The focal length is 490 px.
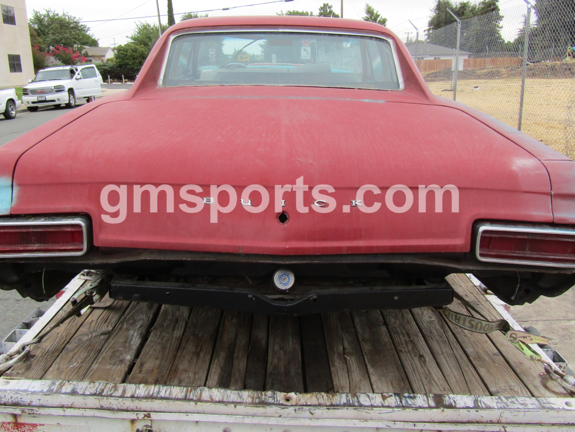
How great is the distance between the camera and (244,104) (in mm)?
2195

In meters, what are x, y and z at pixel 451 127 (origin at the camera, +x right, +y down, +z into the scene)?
(0.68, -0.37, 2.03)

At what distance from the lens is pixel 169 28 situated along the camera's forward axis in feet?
10.6

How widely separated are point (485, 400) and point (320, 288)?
668 mm

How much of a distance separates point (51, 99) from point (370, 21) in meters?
19.1

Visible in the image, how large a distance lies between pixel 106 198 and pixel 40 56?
44.1 m

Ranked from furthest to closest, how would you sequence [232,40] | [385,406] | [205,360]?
[232,40] > [205,360] > [385,406]

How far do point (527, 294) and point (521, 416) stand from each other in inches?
21.1

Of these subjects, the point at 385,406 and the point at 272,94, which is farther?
the point at 272,94

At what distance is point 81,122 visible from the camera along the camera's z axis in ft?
6.85

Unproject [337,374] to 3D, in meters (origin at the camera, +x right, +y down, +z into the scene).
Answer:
(0.20, 0.65, 2.03)

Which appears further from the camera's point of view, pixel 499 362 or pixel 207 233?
pixel 499 362

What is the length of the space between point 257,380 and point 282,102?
121cm

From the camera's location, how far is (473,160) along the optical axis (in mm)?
1735

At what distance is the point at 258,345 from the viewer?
225cm

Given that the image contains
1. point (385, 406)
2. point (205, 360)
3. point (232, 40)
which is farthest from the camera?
point (232, 40)

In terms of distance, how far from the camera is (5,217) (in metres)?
1.69

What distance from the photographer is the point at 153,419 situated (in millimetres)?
1647

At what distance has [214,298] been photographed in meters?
1.77

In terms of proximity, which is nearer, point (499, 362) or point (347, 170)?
point (347, 170)

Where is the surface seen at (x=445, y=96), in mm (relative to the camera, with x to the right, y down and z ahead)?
(6658, -5037, 20381)

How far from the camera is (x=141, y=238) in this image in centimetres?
170

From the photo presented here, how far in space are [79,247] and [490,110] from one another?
43.2ft
